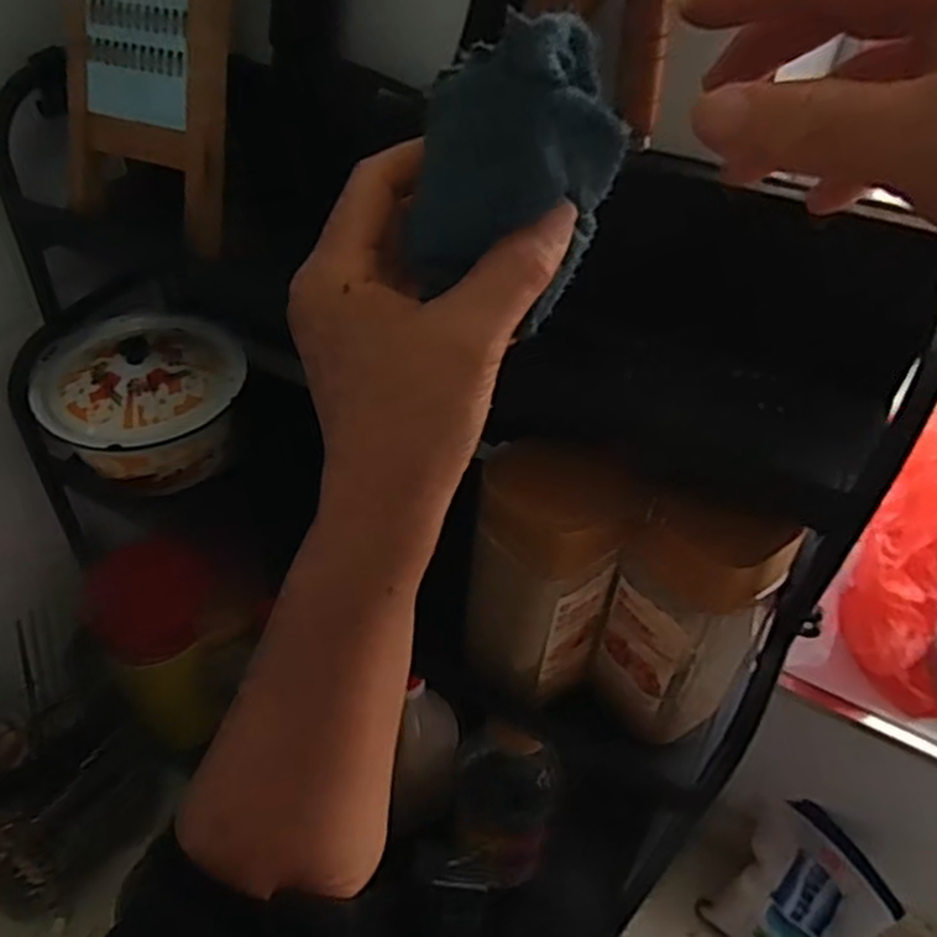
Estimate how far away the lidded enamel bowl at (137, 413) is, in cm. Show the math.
Opposite edges: (28, 385), (244, 385)
Physical size ~ 15.8 cm
Size in pixels = 244 - 28 = 216 px
Focal length ~ 820 px
Depth = focal length * physical size / size in pixels = 820 * 15.8 / 216 = 60.0 cm
